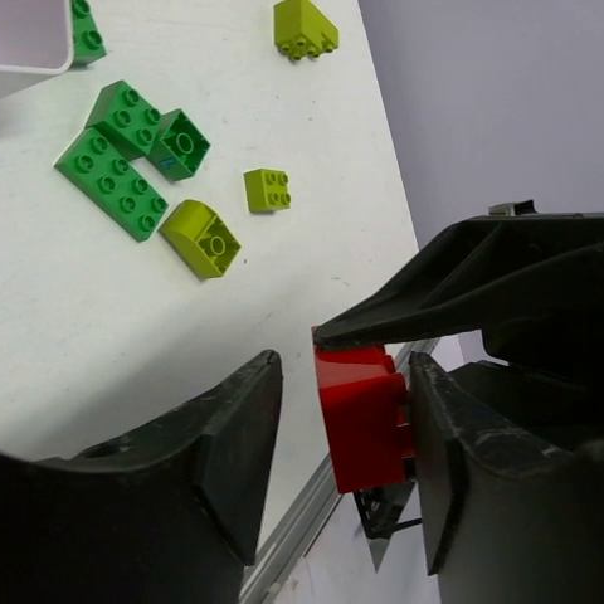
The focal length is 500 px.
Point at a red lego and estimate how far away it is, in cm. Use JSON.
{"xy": [361, 422], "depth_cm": 13.2}
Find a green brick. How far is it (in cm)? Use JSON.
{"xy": [84, 32], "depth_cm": 26.7}
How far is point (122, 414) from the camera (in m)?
0.29
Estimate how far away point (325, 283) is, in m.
0.50
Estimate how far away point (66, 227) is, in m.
0.27
